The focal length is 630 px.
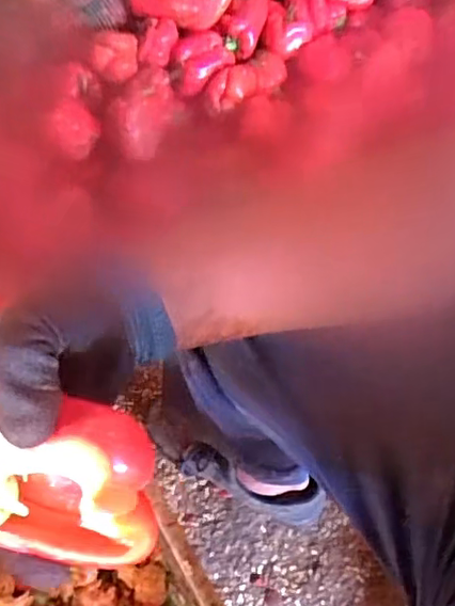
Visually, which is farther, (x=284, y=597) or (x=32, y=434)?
(x=284, y=597)

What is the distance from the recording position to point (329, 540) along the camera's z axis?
794 millimetres

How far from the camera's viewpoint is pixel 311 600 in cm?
75.2

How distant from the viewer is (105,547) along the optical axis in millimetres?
271

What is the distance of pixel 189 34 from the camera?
3.553 feet

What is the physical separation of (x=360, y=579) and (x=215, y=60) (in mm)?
828

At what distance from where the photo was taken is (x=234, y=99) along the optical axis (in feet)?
3.530

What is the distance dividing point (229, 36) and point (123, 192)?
0.320m

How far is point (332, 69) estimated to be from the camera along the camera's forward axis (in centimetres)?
115.8

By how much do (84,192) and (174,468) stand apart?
53.6cm

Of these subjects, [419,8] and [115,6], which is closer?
[115,6]

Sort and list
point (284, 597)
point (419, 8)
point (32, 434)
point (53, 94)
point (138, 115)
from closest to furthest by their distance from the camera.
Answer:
point (32, 434)
point (284, 597)
point (138, 115)
point (53, 94)
point (419, 8)

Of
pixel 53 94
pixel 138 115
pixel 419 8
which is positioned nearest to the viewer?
pixel 138 115

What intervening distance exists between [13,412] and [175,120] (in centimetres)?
85.7

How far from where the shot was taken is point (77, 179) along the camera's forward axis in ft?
3.588

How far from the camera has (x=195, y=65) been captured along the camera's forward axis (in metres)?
1.065

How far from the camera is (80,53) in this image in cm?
109.5

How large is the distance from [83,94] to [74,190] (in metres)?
0.160

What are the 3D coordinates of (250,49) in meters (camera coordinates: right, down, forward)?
(0.040, -0.440, 1.130)

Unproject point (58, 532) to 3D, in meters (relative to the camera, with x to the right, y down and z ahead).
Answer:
(-0.075, 0.102, 0.273)

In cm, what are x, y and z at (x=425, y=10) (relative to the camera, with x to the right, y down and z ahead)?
(38.0, -56.0, 125.6)

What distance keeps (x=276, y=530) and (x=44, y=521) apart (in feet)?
1.887

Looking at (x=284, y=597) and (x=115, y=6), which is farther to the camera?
(x=115, y=6)
